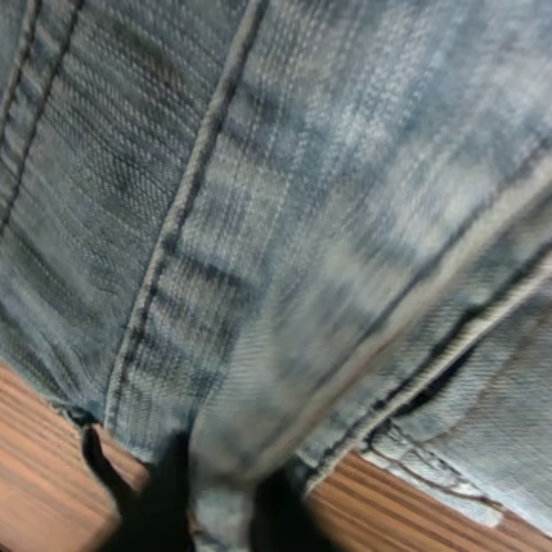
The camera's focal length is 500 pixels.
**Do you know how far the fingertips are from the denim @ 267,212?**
It measures 52 mm.

